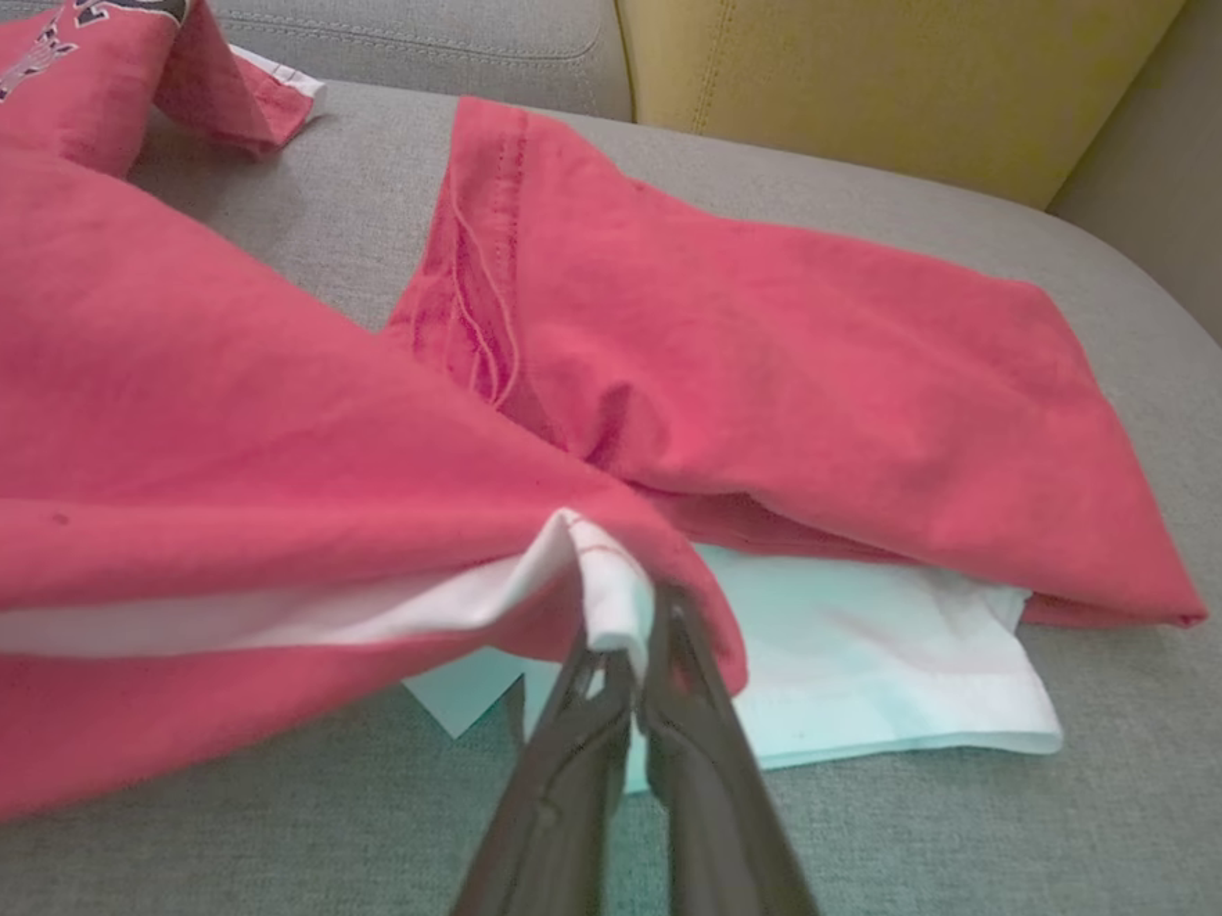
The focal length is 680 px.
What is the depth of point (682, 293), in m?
0.160
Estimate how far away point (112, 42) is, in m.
0.185
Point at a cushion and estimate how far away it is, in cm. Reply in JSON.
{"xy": [892, 83], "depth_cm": 42.7}
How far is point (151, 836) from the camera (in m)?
0.123
